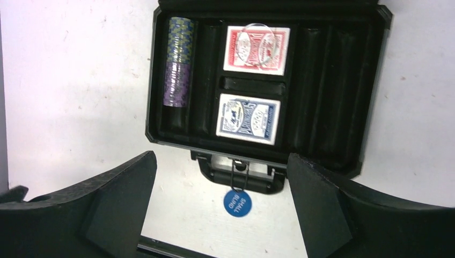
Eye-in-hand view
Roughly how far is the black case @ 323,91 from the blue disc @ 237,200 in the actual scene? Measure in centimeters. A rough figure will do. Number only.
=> 22
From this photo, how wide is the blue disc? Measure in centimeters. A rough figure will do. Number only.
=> 5
